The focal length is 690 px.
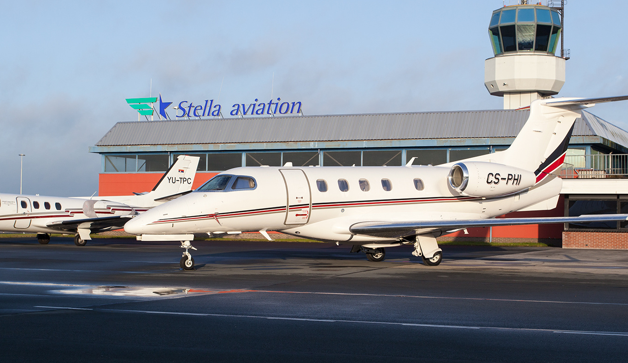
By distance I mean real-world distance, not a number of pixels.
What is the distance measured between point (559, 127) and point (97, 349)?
1999 centimetres

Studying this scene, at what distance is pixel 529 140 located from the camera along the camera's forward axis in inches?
933

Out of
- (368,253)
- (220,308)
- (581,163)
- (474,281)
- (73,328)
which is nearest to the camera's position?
(73,328)

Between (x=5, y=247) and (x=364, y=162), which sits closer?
(x=5, y=247)

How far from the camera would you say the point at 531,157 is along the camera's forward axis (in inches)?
932

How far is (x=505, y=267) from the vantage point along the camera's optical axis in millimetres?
20735

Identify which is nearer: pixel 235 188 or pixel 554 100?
pixel 235 188

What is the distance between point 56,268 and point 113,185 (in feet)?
91.1

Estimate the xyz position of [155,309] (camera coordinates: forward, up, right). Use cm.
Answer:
(1106, -208, -257)

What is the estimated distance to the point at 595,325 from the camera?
31.9ft

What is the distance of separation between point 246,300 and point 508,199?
13785mm

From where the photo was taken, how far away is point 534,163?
78.0 feet

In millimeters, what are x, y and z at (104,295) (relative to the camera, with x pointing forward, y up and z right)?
(13012, -2173, -3977)

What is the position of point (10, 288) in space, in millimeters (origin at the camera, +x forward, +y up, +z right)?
(14191, -2220, -6307)

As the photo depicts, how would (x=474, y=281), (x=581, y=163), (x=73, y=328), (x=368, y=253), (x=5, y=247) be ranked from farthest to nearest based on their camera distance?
(x=581, y=163)
(x=5, y=247)
(x=368, y=253)
(x=474, y=281)
(x=73, y=328)

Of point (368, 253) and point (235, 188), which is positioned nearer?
point (235, 188)

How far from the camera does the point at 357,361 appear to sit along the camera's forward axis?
726 centimetres

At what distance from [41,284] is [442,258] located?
48.9 ft

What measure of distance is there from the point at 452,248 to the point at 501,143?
842 cm

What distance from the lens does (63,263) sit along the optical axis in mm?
21393

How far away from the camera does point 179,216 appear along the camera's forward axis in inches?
709

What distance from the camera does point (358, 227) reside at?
20.0m

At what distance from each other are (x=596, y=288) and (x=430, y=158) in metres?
25.8
